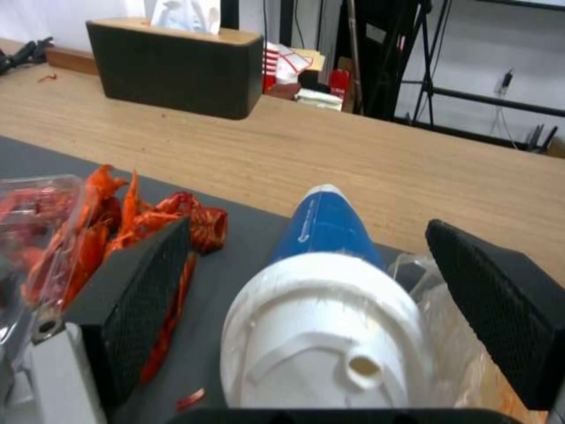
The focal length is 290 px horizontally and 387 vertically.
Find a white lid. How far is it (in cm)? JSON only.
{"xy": [322, 333], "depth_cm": 9.9}
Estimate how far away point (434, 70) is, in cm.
225.8
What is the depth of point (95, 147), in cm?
33.5
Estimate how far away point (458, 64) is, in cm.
220.7
